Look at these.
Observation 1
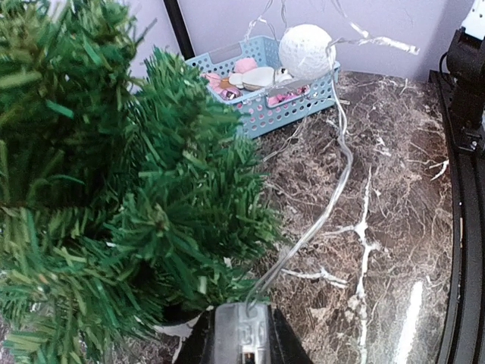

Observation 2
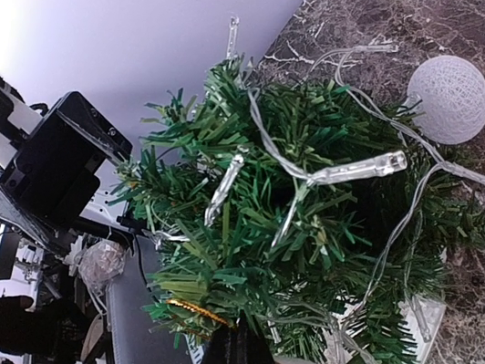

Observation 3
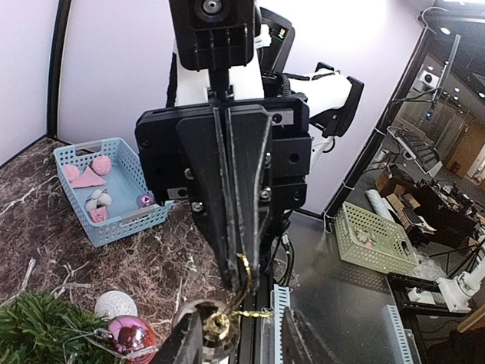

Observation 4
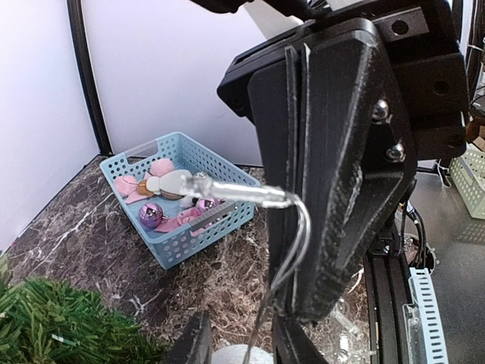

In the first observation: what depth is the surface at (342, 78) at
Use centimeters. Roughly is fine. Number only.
50

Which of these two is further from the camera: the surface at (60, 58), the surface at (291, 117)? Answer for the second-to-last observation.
surface at (60, 58)

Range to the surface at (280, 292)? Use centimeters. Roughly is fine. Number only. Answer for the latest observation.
6

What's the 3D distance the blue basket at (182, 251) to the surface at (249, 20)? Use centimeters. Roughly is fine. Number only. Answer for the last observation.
49

